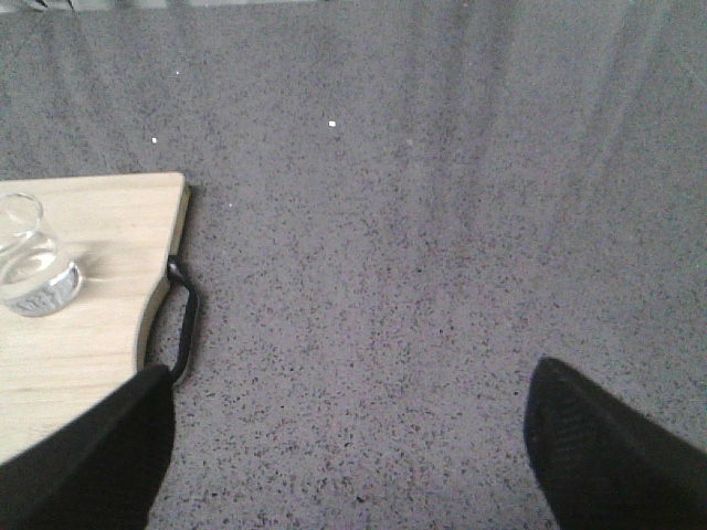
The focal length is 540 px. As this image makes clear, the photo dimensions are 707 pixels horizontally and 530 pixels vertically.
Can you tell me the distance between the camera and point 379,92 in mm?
509

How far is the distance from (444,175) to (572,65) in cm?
21.4

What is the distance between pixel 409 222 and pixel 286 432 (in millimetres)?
175

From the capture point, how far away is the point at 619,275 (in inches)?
14.17

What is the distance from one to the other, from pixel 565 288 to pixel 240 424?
0.718 ft

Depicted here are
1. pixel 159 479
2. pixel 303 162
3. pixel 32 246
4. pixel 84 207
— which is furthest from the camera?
pixel 303 162

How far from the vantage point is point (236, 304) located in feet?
1.15

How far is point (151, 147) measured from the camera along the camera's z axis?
46.0cm

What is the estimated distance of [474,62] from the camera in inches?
21.34

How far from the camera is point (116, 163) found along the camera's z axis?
0.45 m

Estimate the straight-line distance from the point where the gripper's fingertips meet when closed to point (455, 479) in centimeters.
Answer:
18.6

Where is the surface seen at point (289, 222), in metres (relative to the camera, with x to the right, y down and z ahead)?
(-0.050, -0.023, 0.398)

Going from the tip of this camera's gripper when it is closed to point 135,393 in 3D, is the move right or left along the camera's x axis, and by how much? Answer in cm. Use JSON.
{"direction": "left", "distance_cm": 4.0}

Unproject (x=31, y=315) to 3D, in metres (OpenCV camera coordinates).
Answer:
(-0.193, 0.036, 0.323)

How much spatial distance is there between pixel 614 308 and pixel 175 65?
0.46m

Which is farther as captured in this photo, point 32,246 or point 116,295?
point 116,295

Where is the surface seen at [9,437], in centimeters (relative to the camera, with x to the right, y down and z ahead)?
(-17.7, 9.4, 27.7)

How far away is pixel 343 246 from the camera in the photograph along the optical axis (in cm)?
38.1

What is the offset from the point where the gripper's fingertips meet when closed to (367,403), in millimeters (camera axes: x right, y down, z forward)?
(5, 52, 186)

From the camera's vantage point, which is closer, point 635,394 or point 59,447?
point 59,447

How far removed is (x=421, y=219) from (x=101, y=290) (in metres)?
0.22

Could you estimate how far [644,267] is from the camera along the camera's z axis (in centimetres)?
36.4

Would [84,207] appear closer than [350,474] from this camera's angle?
No

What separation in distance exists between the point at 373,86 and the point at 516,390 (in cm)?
32.3

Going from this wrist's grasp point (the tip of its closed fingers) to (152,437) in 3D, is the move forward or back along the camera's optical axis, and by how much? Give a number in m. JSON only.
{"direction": "back", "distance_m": 0.017}

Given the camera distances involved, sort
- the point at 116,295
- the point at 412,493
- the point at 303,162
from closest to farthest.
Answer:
the point at 412,493 → the point at 116,295 → the point at 303,162

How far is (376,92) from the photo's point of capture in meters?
0.51
